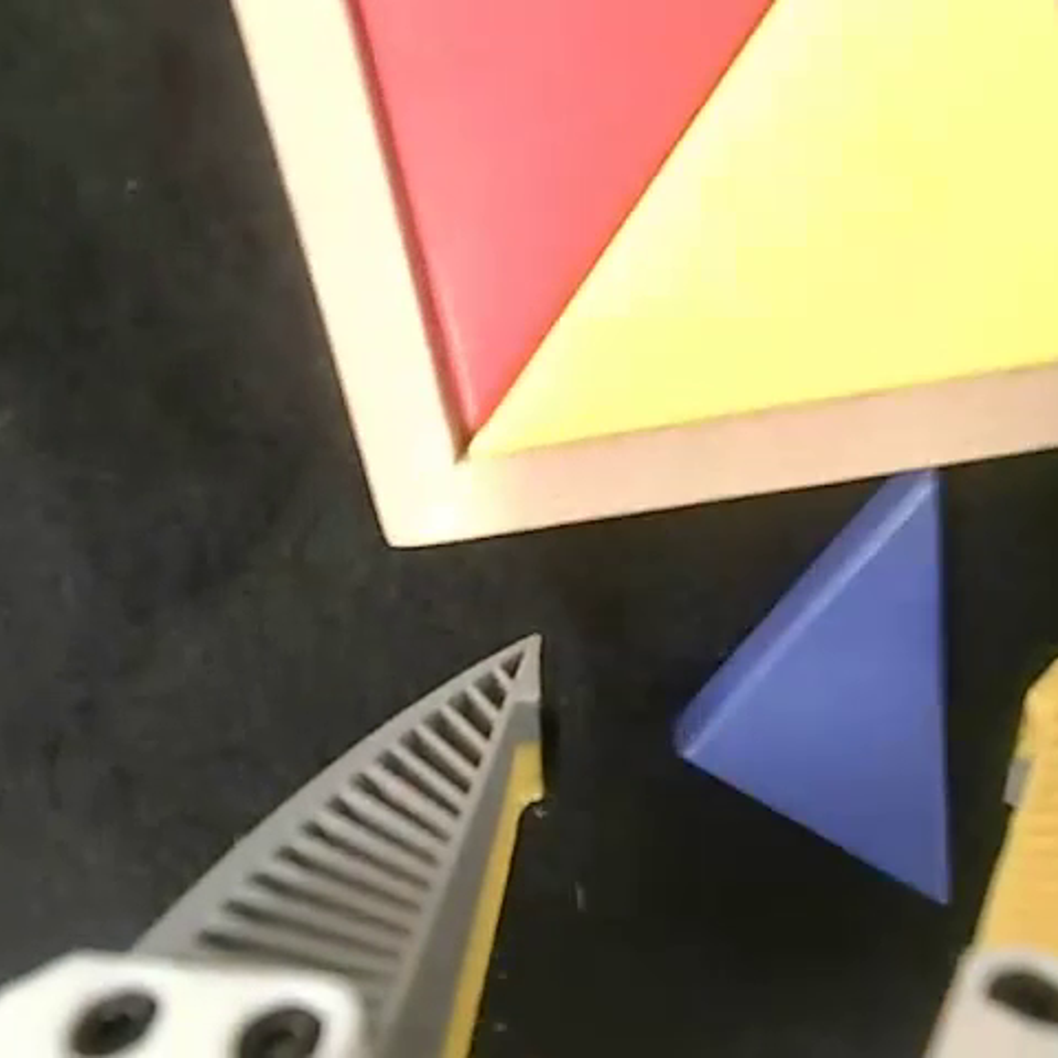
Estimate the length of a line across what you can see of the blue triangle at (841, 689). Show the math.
Real span ≈ 3.2 cm
Endpoints: (698, 692), (945, 687)
Apparent span = √((945 − 698)² + (692 − 687)²) = 247 px
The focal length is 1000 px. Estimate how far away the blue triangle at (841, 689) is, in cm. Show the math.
Distance = focal length × real span ÷ apparent span = 1000 × 3.2 ÷ 247 = 13.0 cm
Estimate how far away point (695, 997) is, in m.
0.156
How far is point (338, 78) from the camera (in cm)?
10.1
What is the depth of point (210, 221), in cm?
11.3
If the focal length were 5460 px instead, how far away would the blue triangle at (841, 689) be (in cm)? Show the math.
Distance = focal length × real span ÷ apparent span = 5460 × 3.2 ÷ 247 = 70.7 cm
